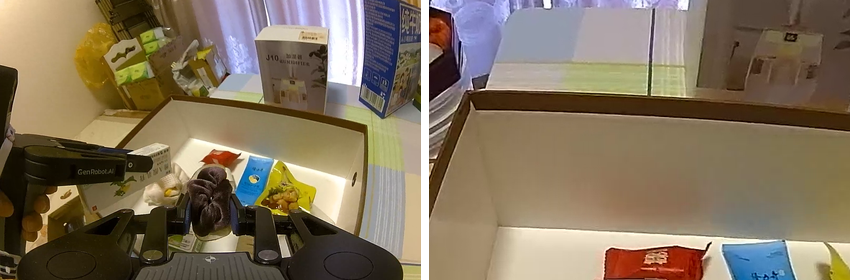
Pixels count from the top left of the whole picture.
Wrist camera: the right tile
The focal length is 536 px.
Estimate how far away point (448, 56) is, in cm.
92.7
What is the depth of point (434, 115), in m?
0.925
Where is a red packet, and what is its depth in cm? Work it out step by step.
Location: (654, 265)
Edge pixels: (604, 272), (702, 272)
Size in the image = 702 − 604 = 98 px
Physical size ≈ 6.0 cm
Distance from the camera = focal length × physical size ÷ size in the image = 536 × 6.0 ÷ 98 = 32.8 cm
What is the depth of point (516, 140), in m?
0.297
